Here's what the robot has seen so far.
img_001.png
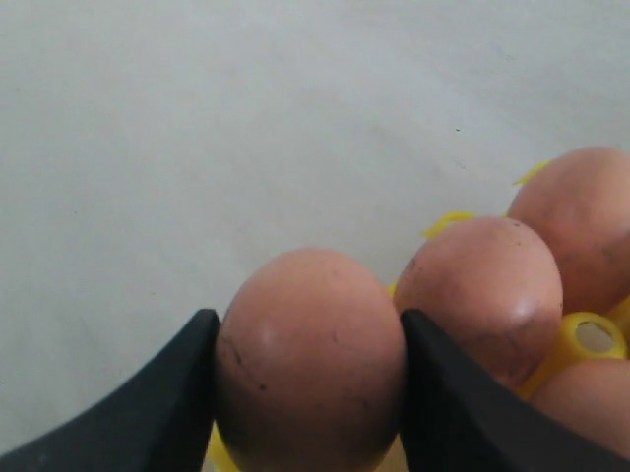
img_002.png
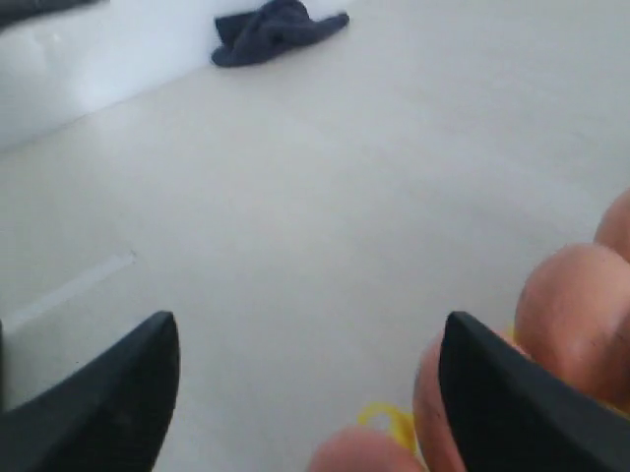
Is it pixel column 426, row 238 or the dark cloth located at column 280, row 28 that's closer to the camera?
Pixel column 426, row 238.
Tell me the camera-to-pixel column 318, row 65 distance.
Approximately 646 mm.
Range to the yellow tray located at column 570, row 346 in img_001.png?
Approximately 122 mm.
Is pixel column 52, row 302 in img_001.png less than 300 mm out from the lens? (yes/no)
Yes.
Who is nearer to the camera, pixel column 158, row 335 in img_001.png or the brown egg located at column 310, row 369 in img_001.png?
The brown egg located at column 310, row 369 in img_001.png.
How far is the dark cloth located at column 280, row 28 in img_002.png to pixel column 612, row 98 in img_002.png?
Approximately 453 mm.
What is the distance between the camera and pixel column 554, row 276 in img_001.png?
Approximately 119 mm.
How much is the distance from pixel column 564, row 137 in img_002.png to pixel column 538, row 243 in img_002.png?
Approximately 123 mm.
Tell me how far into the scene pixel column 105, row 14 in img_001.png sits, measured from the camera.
Approximately 353 mm.
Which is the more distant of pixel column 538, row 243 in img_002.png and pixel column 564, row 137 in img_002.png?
Pixel column 564, row 137 in img_002.png.
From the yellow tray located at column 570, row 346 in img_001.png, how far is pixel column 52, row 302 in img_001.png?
Approximately 189 mm.
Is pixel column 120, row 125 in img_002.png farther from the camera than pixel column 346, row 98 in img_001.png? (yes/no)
Yes.
